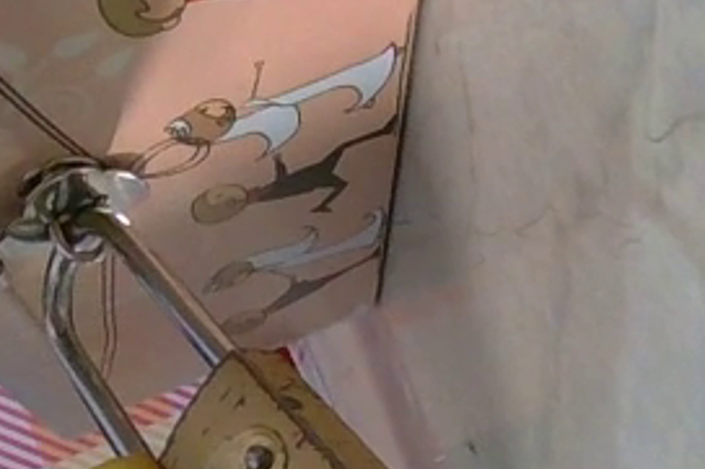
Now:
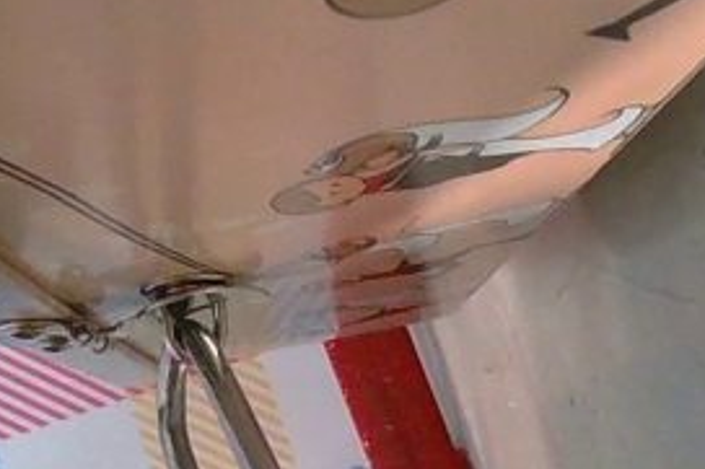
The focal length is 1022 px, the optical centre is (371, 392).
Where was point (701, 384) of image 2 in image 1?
[445, 300]
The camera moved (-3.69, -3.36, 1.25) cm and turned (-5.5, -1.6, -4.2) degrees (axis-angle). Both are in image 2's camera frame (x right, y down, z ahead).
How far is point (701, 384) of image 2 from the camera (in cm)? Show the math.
Match in image 1: (445, 300)
Lens distortion: small
Without the rotation = (445, 300) rotated by (5.5, 1.6, 4.2) degrees = (485, 207)
Shift in x = 485 − 701 = -216 px
Pixels from centre = 485 − 371 = 114 px
Depth = (focal length × move right − pixels from centre × move ahead) ÷ shift = (1022 × (-3.69) − 114 × 1.25) ÷ (-216) = (-3771.18 − 142.5) ÷ (-216) = -3913.68 ÷ (-216) = 18.1 cm
